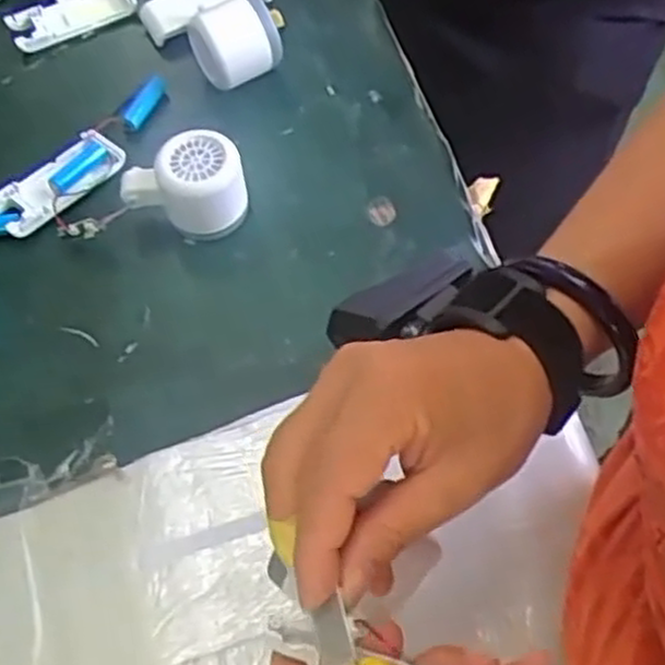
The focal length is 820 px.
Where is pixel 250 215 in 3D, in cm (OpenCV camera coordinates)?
(-5.8, -8.2, 58.5)

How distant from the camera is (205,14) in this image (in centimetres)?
62.0

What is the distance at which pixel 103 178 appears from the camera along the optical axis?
23.79 inches

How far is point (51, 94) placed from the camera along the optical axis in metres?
0.686

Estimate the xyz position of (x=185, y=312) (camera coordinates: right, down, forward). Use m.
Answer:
(-0.099, -0.013, 0.548)

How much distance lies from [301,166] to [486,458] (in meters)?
0.376

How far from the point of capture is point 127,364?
53.1cm

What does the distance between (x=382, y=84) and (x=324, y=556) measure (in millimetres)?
460

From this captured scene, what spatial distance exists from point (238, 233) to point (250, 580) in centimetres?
24.4

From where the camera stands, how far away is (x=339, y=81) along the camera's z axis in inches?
25.34

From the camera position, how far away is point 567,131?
940 millimetres

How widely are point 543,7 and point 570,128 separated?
0.132 metres

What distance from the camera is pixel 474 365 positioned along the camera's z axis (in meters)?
0.292

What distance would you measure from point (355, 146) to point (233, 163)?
11.3 cm

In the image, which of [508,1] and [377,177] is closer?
[377,177]

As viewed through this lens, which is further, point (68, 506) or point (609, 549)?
point (68, 506)

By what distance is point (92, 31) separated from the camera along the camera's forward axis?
691mm

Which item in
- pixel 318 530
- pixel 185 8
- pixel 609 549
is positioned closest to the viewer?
pixel 318 530

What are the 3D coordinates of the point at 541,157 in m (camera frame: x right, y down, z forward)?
(0.233, -0.195, 0.937)

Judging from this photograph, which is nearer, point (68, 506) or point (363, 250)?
point (68, 506)

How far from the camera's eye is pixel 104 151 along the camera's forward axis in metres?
0.606

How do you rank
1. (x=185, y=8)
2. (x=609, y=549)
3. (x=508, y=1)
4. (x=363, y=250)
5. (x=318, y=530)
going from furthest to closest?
1. (x=508, y=1)
2. (x=185, y=8)
3. (x=363, y=250)
4. (x=609, y=549)
5. (x=318, y=530)

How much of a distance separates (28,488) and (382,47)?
1.395ft
